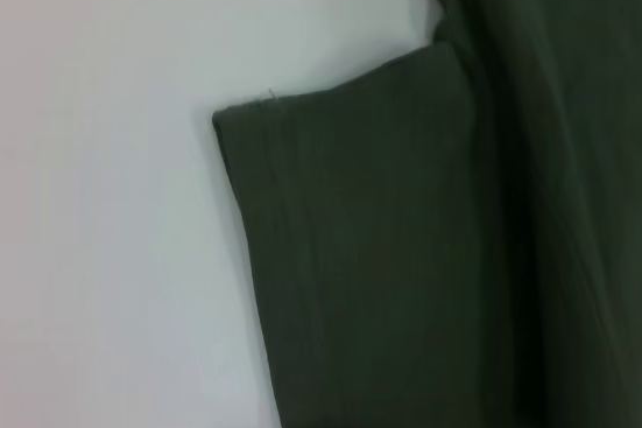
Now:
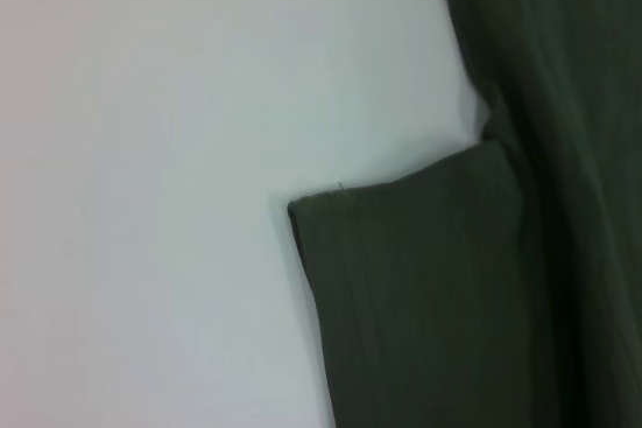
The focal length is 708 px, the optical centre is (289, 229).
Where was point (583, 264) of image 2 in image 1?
[538, 175]
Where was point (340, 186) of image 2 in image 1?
[273, 94]
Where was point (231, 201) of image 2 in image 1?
[147, 111]
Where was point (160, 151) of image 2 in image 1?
[62, 54]
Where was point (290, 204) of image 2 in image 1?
[215, 115]
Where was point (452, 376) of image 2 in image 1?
[395, 298]
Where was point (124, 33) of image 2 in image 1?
out of view
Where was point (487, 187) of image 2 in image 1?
[437, 93]
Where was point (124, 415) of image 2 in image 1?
[25, 348]
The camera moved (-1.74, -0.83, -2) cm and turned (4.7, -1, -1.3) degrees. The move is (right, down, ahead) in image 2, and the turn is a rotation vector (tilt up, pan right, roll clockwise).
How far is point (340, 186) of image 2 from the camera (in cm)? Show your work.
In image 1: (273, 94)
Lens distortion: small
Without the rotation = (273, 94) rotated by (-4.7, 1, 1.3) degrees = (288, 153)
Shift in x = 288 − 340 = -52 px
Pixels from centre = 288 − 289 = -1 px
Depth = (focal length × move right − pixels from centre × move ahead) ÷ shift = (708 × (-1.74) − (-1) × (-2)) ÷ (-52) = (-1231.92 − 2) ÷ (-52) = -1233.92 ÷ (-52) = 23.7 cm
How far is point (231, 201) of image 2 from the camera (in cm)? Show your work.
In image 1: (147, 111)
Lens distortion: small
Without the rotation = (147, 111) rotated by (-4.7, 1, 1.3) degrees = (163, 167)
Shift in x = 163 − 231 = -68 px
Pixels from centre = 163 − 289 = -126 px
Depth = (focal length × move right − pixels from centre × move ahead) ÷ shift = (708 × (-1.74) − (-126) × (-2)) ÷ (-68) = (-1231.92 − 252) ÷ (-68) = -1483.92 ÷ (-68) = 21.8 cm
